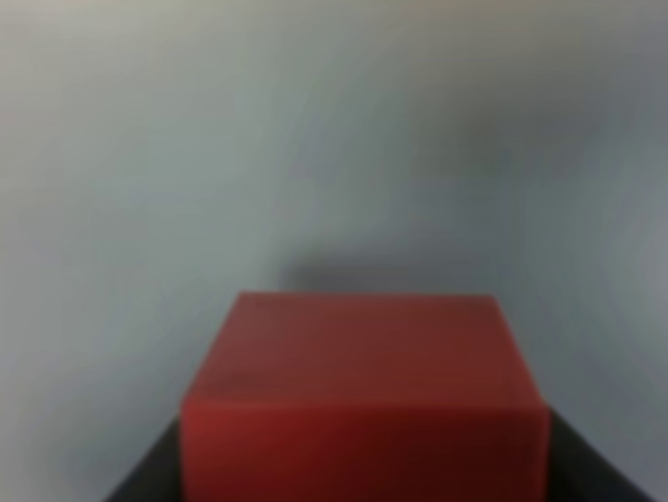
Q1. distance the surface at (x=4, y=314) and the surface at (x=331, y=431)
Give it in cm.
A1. 8.9 centimetres.

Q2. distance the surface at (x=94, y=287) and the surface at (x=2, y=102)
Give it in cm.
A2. 3.7 centimetres.

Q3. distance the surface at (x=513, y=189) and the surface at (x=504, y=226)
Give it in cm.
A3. 0.8 centimetres.

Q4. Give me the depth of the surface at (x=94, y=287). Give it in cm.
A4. 15.7 centimetres.

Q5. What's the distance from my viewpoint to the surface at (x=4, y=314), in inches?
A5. 6.2 inches.

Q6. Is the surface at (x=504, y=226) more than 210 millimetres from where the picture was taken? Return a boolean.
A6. False

